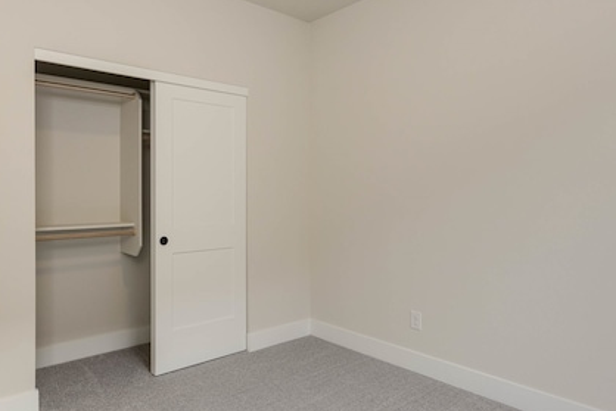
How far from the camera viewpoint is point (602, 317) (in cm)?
249

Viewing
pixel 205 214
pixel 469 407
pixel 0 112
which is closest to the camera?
pixel 0 112

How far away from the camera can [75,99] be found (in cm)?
319

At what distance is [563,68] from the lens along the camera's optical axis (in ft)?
8.51

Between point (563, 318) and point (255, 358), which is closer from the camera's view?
point (563, 318)

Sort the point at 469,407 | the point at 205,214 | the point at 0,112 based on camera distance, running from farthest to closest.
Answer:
1. the point at 205,214
2. the point at 469,407
3. the point at 0,112

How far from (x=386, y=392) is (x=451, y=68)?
2.21 metres

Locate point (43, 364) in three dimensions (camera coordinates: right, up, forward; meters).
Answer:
(-1.97, -1.18, 3.08)

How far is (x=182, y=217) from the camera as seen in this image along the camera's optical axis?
3.18m

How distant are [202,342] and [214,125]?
5.51 feet

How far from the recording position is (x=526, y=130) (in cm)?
274

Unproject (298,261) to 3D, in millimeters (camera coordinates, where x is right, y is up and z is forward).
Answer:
(-104, -512, 4005)

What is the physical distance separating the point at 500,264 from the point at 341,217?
1348 millimetres

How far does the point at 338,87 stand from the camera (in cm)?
383

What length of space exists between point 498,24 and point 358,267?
200 cm

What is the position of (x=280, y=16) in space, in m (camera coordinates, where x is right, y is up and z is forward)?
(-0.26, 1.66, 3.83)

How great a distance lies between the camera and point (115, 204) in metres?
3.47

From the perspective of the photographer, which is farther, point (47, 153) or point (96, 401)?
point (47, 153)

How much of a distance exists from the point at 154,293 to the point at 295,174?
164cm

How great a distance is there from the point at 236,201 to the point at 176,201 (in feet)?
1.77

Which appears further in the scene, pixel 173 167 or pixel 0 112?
pixel 173 167

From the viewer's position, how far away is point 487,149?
9.56ft

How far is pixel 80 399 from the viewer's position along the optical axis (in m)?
2.61
